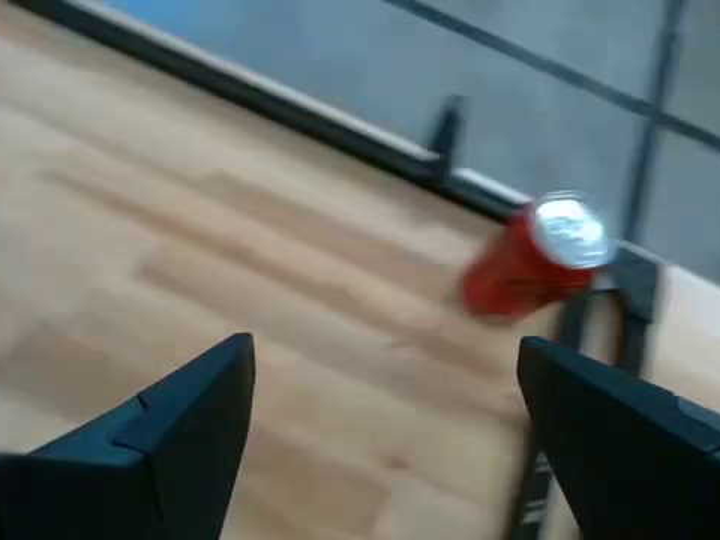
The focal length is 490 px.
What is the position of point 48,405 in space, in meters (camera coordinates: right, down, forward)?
(-0.215, 0.093, 0.329)

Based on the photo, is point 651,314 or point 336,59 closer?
point 651,314

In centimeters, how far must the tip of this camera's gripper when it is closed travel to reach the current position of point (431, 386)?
28.6

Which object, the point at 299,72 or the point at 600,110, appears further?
the point at 600,110

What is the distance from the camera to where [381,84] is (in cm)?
162.6

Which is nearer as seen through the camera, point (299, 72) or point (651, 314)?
point (651, 314)

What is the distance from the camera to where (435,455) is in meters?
0.363

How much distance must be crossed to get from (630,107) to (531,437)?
6.029ft

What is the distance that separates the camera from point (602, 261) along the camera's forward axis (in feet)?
0.994

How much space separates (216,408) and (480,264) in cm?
32.6

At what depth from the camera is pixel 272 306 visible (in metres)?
0.383

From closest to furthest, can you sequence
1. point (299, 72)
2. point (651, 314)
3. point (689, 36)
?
point (651, 314), point (299, 72), point (689, 36)

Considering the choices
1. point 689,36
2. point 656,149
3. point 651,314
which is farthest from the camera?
point 689,36

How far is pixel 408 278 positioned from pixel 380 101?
1313 millimetres

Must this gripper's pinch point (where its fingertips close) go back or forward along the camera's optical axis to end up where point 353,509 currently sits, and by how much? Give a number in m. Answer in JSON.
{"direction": "forward", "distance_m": 0.229}

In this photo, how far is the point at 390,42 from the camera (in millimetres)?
1713

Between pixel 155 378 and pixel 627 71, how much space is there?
212.5 centimetres

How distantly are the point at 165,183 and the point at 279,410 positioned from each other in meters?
0.211

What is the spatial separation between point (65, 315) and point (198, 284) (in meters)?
0.097

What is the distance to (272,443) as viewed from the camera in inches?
13.62

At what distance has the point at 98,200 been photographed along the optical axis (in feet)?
1.279

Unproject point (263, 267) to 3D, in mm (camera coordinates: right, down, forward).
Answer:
(-78, -2, 393)

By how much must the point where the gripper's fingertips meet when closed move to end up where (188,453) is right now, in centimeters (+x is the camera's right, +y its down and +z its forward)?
(-3.4, 0.9, -3.9)

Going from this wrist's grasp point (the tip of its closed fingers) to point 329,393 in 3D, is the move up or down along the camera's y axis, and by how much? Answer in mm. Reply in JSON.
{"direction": "down", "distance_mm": 75}

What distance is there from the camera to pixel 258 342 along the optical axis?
37.0cm

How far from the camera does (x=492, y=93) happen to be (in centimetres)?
170.7

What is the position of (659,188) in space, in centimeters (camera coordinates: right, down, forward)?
(103.7, -28.4, 168.7)
